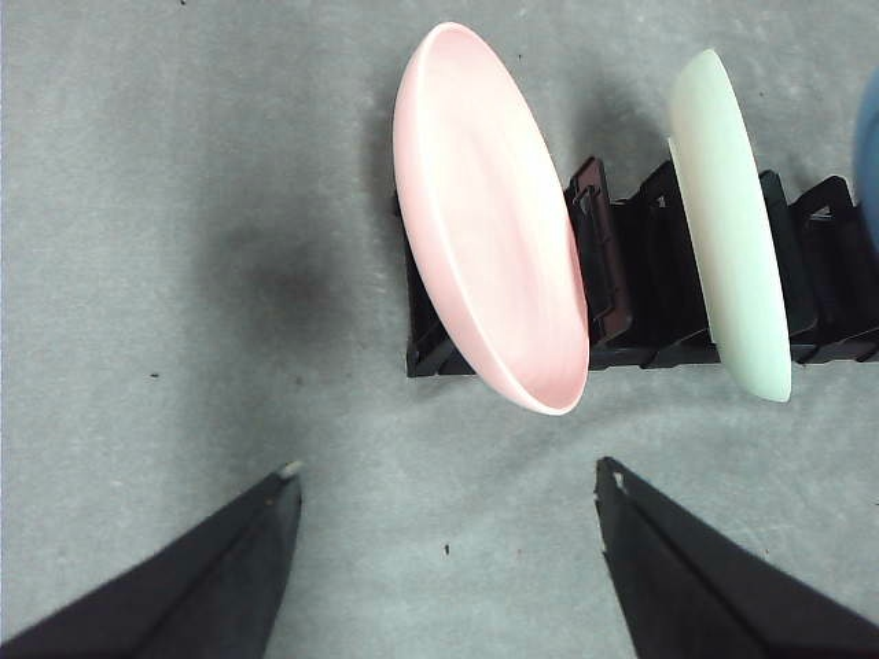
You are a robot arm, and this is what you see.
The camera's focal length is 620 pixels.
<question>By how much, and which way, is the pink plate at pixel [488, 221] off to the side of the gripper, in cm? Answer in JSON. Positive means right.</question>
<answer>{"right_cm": 1.9}</answer>
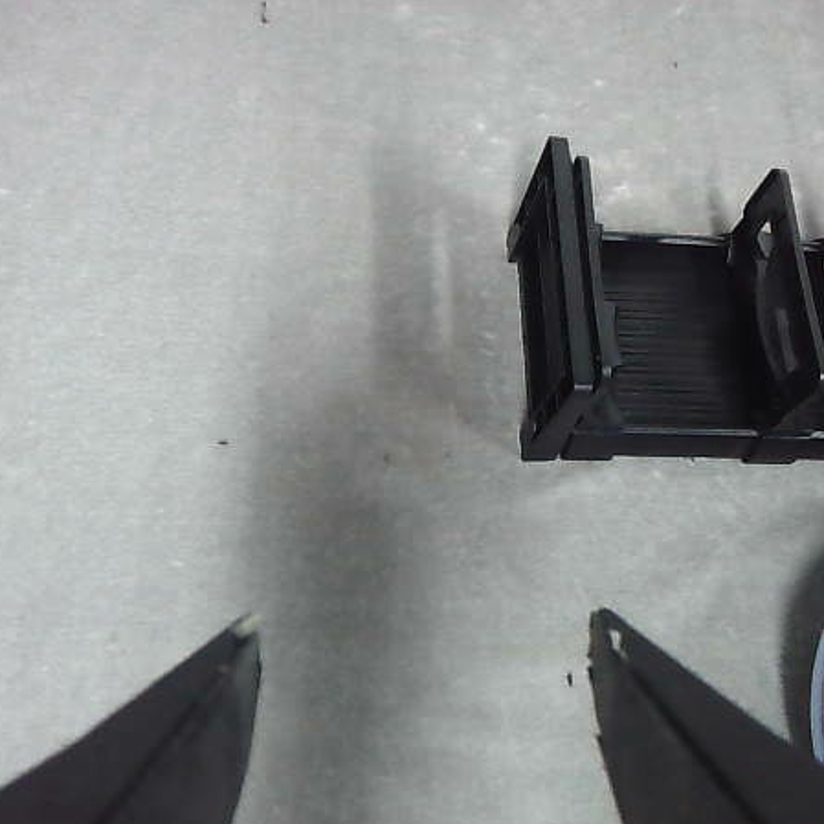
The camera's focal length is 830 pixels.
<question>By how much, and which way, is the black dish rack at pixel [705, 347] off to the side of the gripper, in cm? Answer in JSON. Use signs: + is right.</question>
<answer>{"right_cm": 13.8}</answer>
